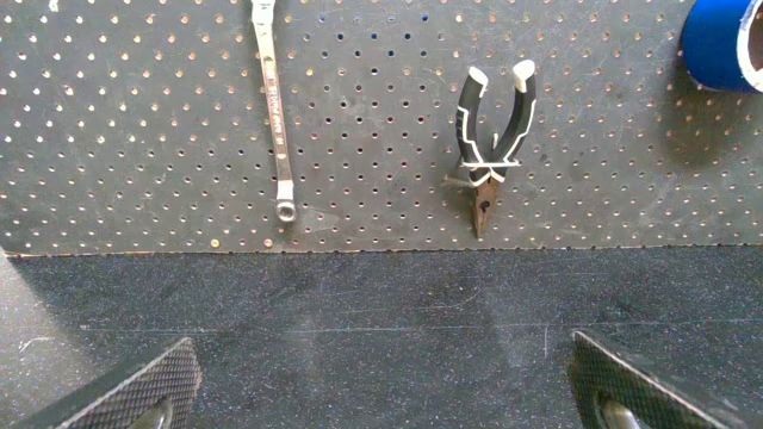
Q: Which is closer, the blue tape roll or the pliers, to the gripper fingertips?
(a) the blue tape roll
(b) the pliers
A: (b)
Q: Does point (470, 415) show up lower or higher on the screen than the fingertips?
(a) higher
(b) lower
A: (b)
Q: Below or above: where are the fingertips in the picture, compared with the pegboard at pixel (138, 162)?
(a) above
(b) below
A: (b)
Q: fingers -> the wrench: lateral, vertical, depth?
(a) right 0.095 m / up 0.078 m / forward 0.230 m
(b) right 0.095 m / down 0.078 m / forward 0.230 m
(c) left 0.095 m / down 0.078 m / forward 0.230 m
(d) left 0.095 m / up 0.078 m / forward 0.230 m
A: (d)
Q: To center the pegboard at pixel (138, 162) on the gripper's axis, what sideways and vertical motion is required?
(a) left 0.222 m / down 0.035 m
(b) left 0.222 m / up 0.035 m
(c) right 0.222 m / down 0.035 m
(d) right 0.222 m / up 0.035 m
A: (a)
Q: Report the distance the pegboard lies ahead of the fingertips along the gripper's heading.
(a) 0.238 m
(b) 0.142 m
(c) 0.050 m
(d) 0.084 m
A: (a)
